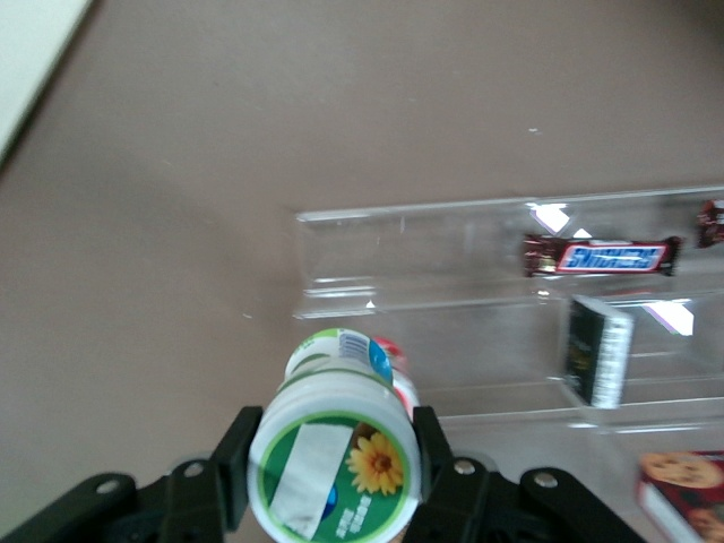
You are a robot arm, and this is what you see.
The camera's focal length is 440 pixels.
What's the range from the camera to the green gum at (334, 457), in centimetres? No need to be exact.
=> 13 centimetres.
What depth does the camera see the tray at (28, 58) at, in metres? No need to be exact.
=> 0.41 metres.
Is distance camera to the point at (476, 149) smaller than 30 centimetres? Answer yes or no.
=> No.
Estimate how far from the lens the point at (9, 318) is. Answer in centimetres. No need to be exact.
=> 47 centimetres.
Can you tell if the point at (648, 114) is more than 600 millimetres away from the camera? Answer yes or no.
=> No.
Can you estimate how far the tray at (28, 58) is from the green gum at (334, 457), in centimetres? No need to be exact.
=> 50 centimetres.
